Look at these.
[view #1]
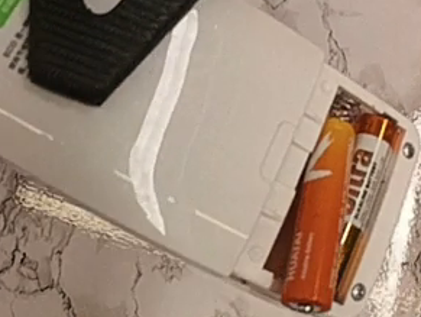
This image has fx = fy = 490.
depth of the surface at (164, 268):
271mm
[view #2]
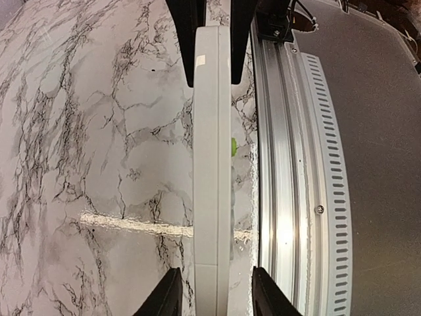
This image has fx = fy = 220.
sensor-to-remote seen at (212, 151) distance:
82mm
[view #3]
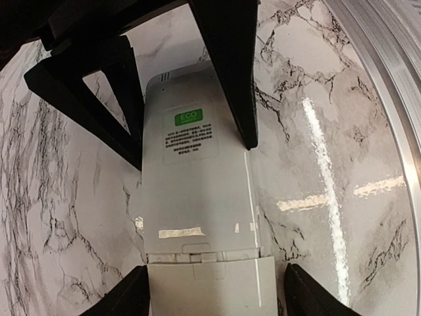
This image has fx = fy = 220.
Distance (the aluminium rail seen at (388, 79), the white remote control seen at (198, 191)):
140mm
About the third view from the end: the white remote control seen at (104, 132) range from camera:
88mm
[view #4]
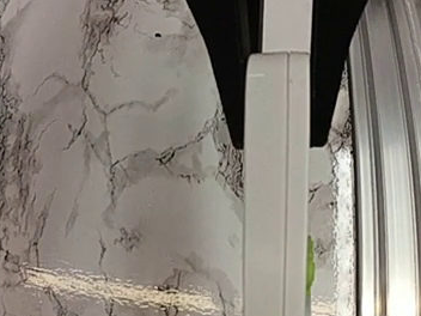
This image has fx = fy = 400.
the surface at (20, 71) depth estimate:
309mm
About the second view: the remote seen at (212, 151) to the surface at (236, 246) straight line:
176mm
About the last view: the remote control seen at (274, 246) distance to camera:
88mm
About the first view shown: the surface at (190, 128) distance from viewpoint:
93mm
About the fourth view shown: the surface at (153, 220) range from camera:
256mm
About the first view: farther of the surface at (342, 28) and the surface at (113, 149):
the surface at (342, 28)
